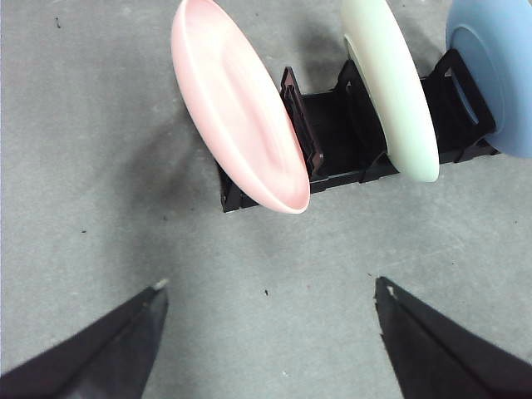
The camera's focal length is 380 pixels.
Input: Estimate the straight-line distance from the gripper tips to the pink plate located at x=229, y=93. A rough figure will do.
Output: 24 centimetres.
